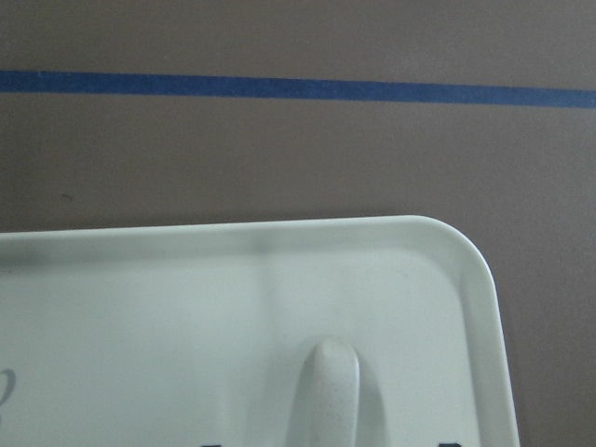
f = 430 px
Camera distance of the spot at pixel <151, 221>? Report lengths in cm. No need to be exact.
18
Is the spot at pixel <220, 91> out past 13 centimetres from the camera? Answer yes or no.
Yes.
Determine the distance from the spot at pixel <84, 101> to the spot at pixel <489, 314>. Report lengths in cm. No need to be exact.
19
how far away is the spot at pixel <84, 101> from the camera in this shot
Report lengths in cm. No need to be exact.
18
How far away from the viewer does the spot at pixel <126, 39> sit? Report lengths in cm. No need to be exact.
19
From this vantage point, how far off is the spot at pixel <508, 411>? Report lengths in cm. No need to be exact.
17
